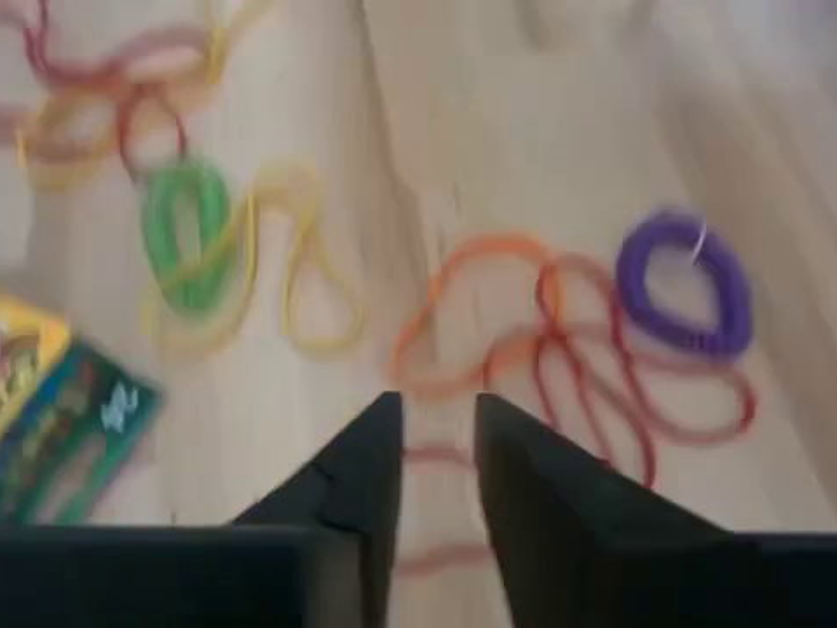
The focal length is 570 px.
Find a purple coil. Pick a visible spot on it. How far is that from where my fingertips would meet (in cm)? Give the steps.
Where the fingertips would meet: pixel (449, 413), depth ≈ 10.9 cm
Purple coil: pixel (672, 229), depth ≈ 21.0 cm
Forward = object depth − fingertip depth = 21.0 − 10.9 = 10.1 cm
Right of the fingertips ≈ 9.4 cm
Down from the fingertips ≈ -5.1 cm
Distance = √(forward² + right² + down²) = √(10.1² + 9.4² + (-5.1)²) = 14.7 cm
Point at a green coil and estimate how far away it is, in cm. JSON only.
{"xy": [187, 177], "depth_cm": 21.5}
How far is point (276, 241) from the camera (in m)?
0.207
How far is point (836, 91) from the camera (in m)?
0.247
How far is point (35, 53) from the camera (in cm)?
24.3
